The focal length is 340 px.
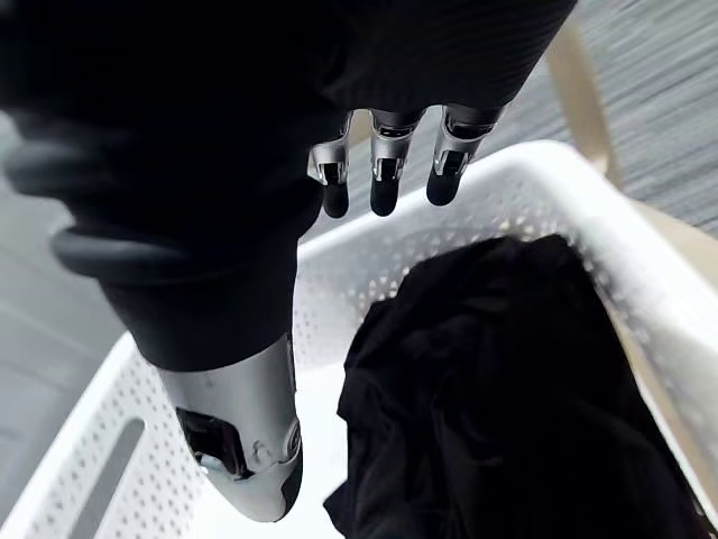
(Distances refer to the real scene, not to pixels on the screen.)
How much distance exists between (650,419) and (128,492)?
34.1cm

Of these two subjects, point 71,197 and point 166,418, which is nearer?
point 71,197

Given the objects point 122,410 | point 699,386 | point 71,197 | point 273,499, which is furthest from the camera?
point 122,410

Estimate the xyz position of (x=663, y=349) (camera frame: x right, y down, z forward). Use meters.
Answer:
(0.098, 0.022, 0.104)

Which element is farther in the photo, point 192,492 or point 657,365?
point 192,492

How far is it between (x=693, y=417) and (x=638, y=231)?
6.3 centimetres

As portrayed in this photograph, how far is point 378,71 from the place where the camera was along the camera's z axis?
0.06 meters

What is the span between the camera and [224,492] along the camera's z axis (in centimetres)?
6.7

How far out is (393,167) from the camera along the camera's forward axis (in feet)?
0.52

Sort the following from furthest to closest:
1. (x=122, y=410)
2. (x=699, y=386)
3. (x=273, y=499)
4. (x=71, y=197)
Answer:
(x=122, y=410) → (x=699, y=386) → (x=273, y=499) → (x=71, y=197)

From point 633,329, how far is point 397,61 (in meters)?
0.12

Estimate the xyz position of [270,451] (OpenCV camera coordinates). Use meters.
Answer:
(-0.015, 0.033, 0.065)

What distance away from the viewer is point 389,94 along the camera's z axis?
6.4cm

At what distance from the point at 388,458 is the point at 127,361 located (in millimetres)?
244

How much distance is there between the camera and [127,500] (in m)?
0.26

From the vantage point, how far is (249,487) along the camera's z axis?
0.215ft

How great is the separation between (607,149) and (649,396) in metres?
0.26

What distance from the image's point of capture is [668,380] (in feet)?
0.35

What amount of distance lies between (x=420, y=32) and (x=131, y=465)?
34.4 cm

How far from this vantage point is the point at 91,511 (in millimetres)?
240

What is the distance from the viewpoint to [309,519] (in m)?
0.26

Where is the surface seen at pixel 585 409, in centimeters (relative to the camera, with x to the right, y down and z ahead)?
(11.0, 6.0, 15.6)

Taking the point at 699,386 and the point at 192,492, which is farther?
the point at 192,492
